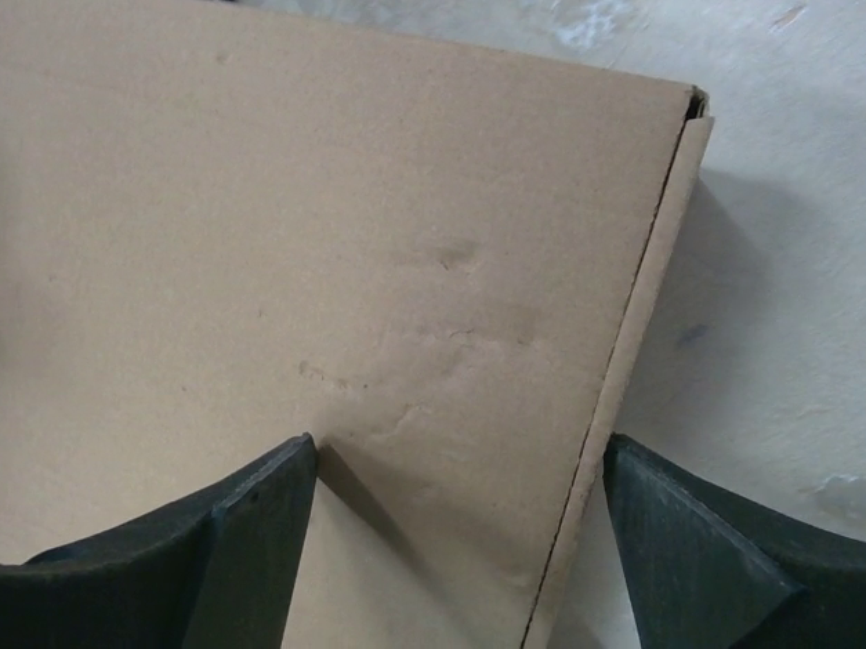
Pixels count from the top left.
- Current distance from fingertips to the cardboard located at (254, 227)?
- 0.074 meters
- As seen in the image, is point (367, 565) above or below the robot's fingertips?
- below
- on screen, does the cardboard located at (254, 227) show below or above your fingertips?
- above
